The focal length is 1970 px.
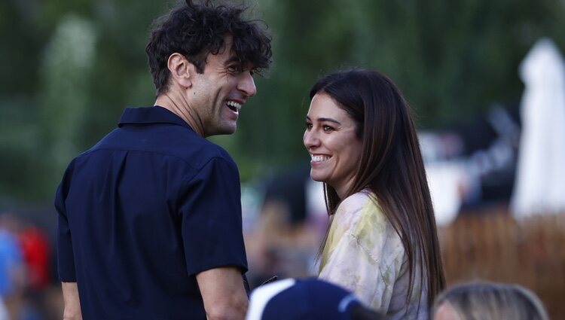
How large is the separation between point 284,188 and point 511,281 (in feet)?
26.2

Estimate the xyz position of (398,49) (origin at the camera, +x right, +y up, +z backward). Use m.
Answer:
(1.50, 1.43, -25.50)

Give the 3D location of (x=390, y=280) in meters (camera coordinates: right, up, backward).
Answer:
(0.33, -0.37, -6.07)

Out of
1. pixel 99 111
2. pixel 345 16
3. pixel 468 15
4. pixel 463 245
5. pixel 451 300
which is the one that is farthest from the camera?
pixel 99 111

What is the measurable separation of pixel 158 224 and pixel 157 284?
189mm

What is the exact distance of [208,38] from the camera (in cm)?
639

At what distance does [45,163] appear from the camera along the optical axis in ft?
150

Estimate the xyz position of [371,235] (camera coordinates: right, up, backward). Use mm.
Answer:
(274, -232, -6070)

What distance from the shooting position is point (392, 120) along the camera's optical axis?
21.2ft

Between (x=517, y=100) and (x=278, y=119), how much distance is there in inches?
477

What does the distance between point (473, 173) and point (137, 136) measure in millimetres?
16891

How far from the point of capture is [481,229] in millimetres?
19922

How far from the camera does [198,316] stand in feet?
19.7

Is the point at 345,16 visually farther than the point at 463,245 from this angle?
Yes

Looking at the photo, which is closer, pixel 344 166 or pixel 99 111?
pixel 344 166

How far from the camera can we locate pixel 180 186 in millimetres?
5855

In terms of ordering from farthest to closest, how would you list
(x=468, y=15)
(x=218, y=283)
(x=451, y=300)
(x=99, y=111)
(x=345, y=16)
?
1. (x=99, y=111)
2. (x=345, y=16)
3. (x=468, y=15)
4. (x=218, y=283)
5. (x=451, y=300)

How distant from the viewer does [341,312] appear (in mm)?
4434

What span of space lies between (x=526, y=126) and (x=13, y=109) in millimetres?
30814

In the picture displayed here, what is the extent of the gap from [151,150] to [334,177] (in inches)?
32.4

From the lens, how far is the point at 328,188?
7184mm

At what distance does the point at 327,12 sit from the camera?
132 ft

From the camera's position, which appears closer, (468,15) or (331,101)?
(331,101)
